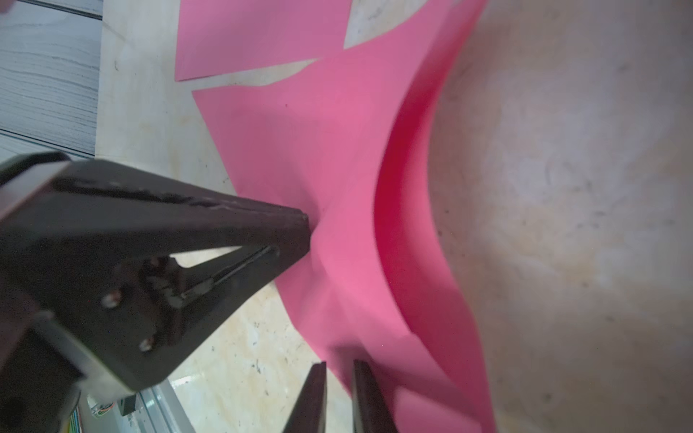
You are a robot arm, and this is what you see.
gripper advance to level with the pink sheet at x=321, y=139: 1.6 in
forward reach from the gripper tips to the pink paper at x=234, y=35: 4.5 in
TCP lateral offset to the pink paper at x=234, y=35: left 2.6 in
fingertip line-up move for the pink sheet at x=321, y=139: left 0.4 in, up 2.9 in
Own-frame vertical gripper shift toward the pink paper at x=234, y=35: up
